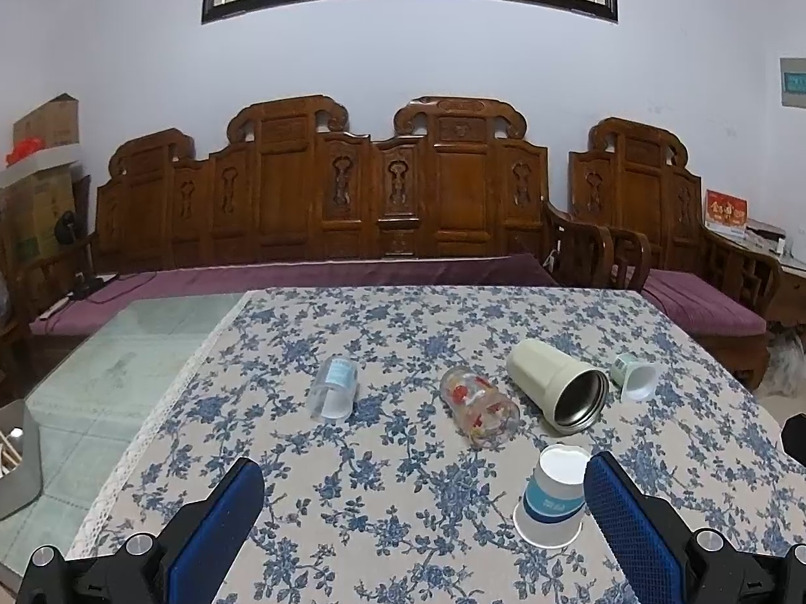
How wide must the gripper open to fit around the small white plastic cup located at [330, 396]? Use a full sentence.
The small white plastic cup located at [330, 396] is roughly 5.5 centimetres across.
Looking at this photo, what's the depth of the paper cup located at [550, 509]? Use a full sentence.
The image puts the paper cup located at [550, 509] at a depth of 31.4 centimetres.
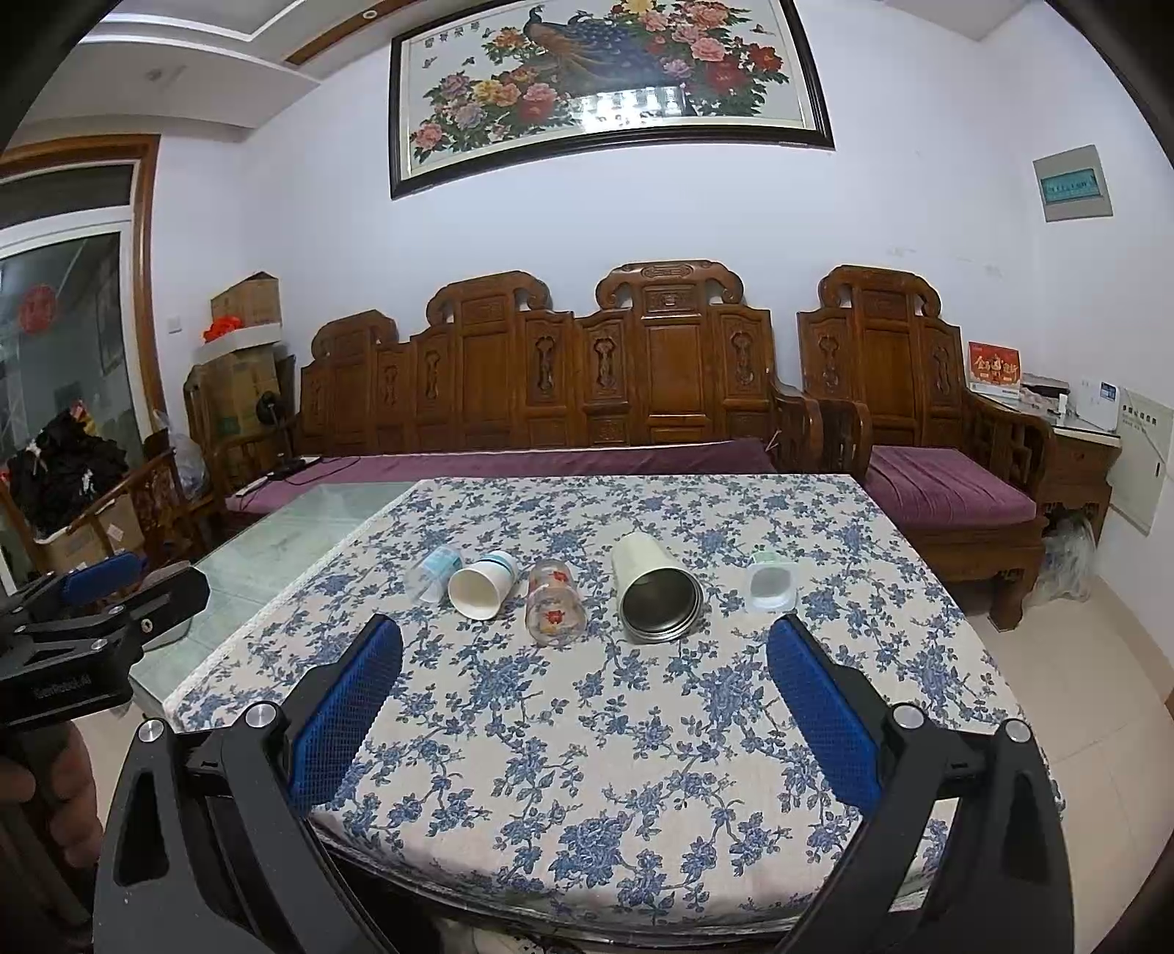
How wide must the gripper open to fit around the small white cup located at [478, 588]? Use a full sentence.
The small white cup located at [478, 588] is roughly 6.4 centimetres across.
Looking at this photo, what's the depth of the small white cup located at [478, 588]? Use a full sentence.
The image puts the small white cup located at [478, 588] at a depth of 52.6 centimetres.
